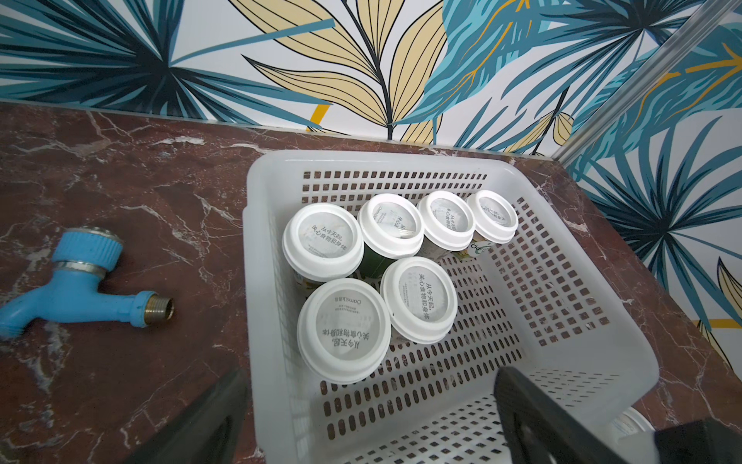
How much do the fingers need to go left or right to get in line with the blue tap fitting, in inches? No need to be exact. Left 9 inches
